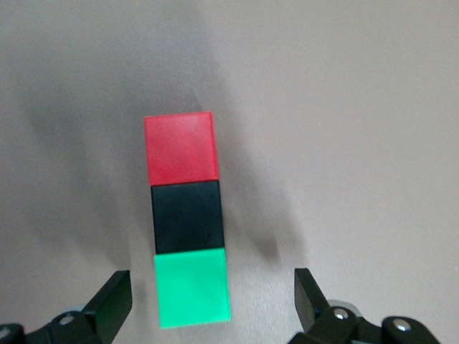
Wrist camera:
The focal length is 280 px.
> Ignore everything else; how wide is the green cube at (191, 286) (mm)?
~32 mm
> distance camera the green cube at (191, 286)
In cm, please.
~12.5 cm
